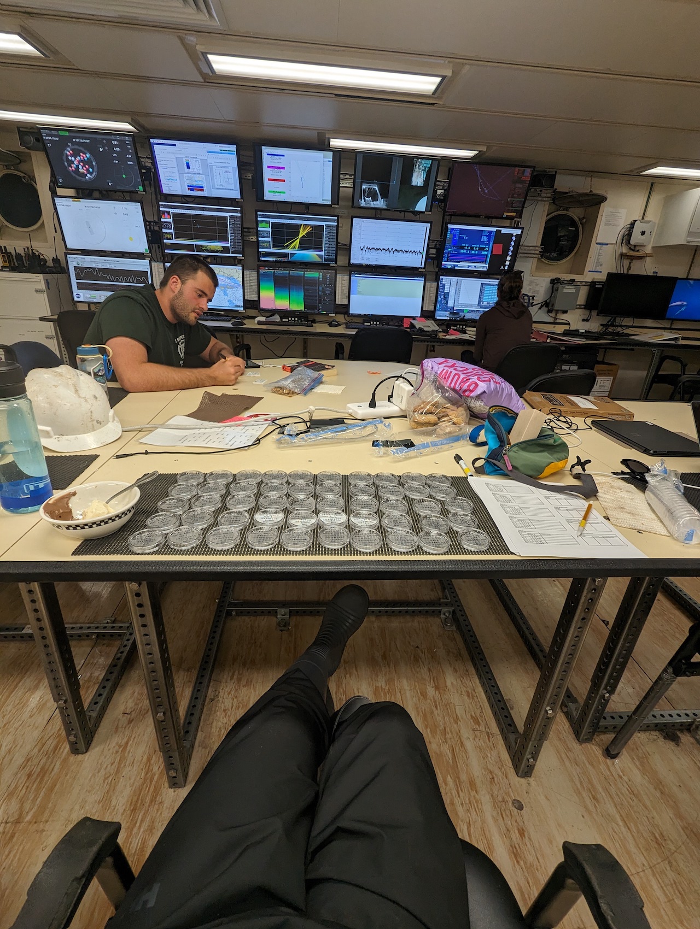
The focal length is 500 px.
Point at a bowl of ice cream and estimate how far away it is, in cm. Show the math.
Position in the image: (90, 509)
Edge pixels: (41, 517), (138, 501)
Span in the image = √((138 − 41)² + (517 − 501)²) = 98 px
Actual span ≈ 15.5 cm
Depth = focal length × actual span / span in the image = 500 × 15.5 / 98 = 79.1 cm
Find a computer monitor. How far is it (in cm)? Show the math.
Position in the image: (92, 159)
Edge pixels: (44, 146), (140, 173)
Span in the image = √((140 − 44)² + (173 − 146)²) = 100 px
Actual span ≈ 56.3 cm
Depth = focal length × actual span / span in the image = 500 × 56.3 / 100 = 281.5 cm
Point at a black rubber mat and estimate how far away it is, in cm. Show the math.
Position in the image: (281, 552)
Edge pixels: (76, 548), (500, 533)
Span in the image = √((500 − 76)² + (548 − 533)²) = 424 px
Actual span ≈ 68.9 cm
Depth = focal length × actual span / span in the image = 500 × 68.9 / 424 = 81.2 cm
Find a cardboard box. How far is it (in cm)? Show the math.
Position in the image: (576, 407)
Edge pixels: (523, 399), (633, 413)
Span in the image = √((633 − 523)² + (413 − 399)²) = 111 px
Actual span ≈ 33.3 cm
Depth = focal length × actual span / span in the image = 500 × 33.3 / 111 = 150.0 cm
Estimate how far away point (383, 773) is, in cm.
64.7
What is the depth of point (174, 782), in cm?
97.3
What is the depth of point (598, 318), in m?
3.67
